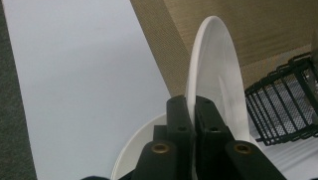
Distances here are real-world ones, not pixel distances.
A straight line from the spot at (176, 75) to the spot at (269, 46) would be 18.2 centimeters long.
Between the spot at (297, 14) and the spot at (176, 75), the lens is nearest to the spot at (176, 75).
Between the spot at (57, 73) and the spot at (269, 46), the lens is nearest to the spot at (57, 73).
